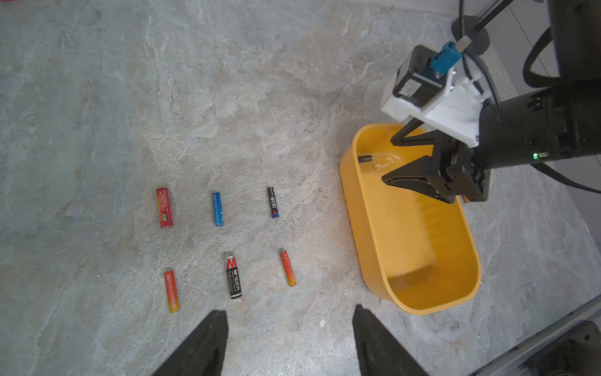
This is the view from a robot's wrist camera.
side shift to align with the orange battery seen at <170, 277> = 5.5 inches left
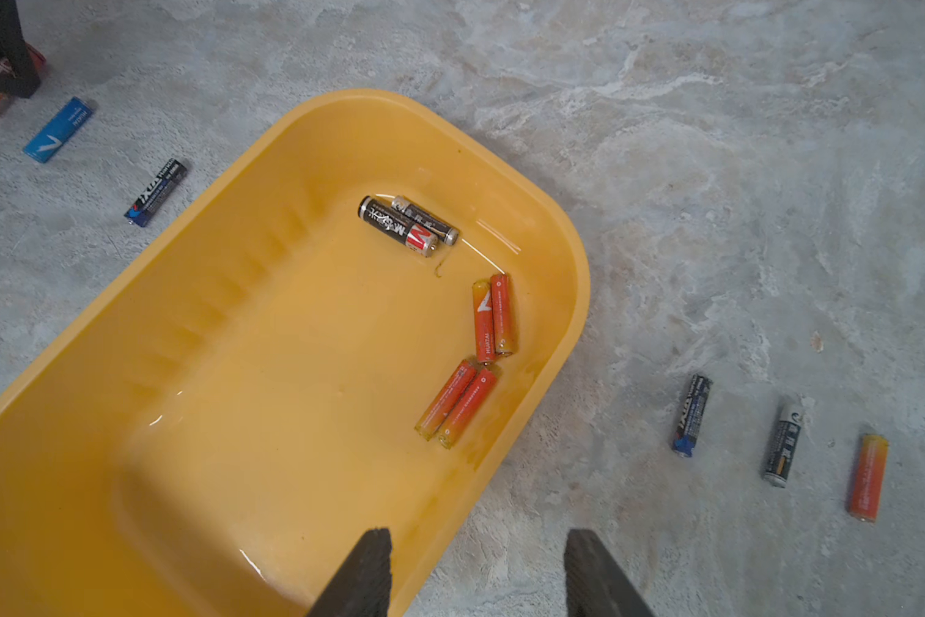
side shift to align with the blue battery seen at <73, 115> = 10.3 inches left
